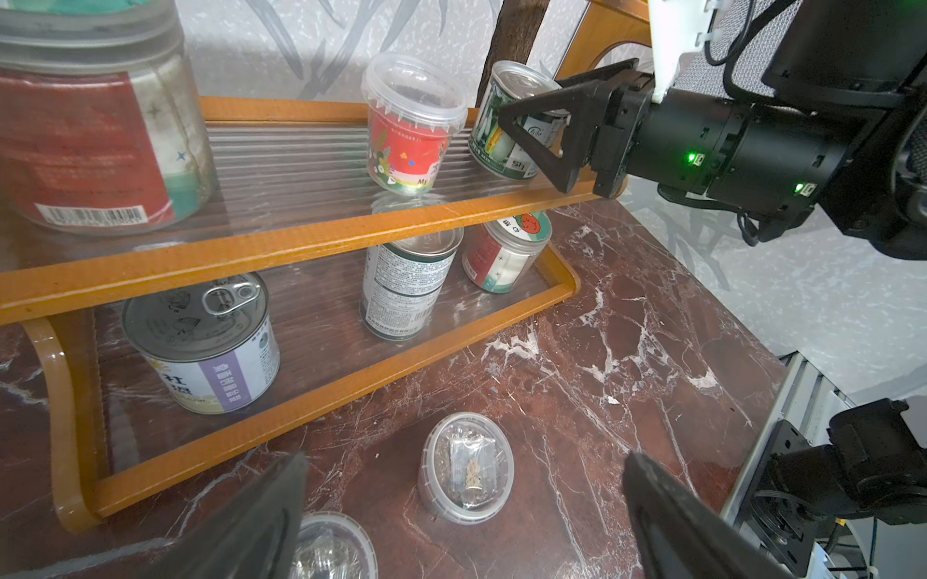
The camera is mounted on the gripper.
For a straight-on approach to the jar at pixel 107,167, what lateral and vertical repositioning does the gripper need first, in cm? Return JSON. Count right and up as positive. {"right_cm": -14.7, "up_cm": 6.9}
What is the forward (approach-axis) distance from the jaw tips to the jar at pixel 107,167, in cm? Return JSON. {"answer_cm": 7.9}
